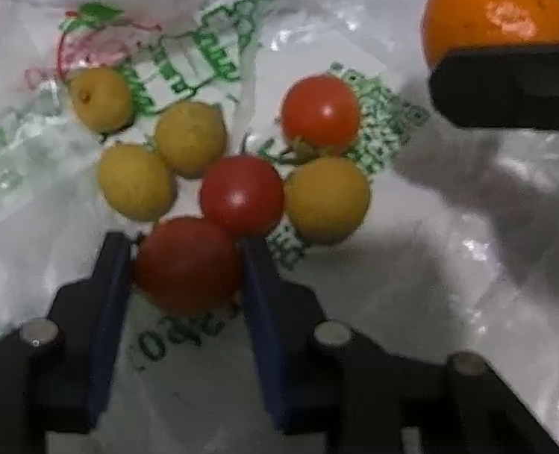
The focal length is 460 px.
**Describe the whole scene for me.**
Several small round red and yellow fruits that look like cherry tomatoes lie on a crinkled, whitish plastic sheet with green and some red printing. A black gripper reaches in from the bottom, with a red tomato between its jaws. Part of a bright orange round object and a dark bar-shaped object show at the upper right.

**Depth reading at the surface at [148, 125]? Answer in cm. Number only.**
17.2

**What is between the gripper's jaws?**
A small red tomato

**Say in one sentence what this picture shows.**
A dark gripper closes around a small red tomato, with other red and yellow round fruits lying nearby on pale plastic printed in green.

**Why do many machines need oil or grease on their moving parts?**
Oil or grease reduces friction, so the parts move smoothly and wear out more slowly.

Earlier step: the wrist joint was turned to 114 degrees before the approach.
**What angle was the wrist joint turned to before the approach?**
The wrist joint was turned to 114 degrees.

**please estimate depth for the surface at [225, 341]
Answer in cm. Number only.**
13.3

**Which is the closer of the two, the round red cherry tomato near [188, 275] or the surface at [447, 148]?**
round red cherry tomato near [188, 275]

